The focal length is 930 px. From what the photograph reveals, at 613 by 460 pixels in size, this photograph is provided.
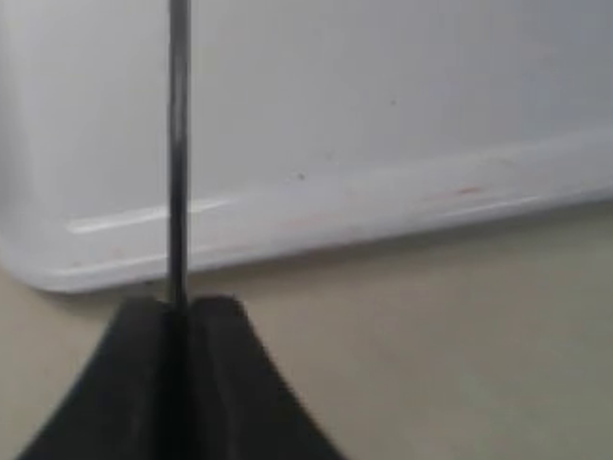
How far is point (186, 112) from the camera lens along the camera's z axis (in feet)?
0.844

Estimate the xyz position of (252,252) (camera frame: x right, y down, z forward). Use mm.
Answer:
(-14, 6, 250)

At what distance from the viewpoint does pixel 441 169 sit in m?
0.252

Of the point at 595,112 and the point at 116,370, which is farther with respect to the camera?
the point at 595,112

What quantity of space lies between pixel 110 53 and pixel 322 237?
80 millimetres

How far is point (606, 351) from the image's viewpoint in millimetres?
253

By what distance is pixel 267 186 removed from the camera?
0.839ft

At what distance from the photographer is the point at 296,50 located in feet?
0.835

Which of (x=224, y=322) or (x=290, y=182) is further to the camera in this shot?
(x=290, y=182)

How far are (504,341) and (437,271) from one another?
24 mm

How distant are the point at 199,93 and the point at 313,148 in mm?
35

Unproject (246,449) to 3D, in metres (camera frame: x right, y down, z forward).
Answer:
(-0.005, 0.019, 0.086)

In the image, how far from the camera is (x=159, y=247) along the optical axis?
254 mm

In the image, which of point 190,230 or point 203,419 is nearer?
point 203,419

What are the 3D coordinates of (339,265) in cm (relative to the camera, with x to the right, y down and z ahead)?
(0.9, 0.9, 25.6)

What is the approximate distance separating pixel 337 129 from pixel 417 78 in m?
0.025

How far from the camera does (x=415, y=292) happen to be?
0.838ft

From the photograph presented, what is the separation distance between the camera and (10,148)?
260 millimetres

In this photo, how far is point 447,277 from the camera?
0.836 feet

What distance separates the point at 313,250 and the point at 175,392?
0.144 m

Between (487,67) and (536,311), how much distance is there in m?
0.064
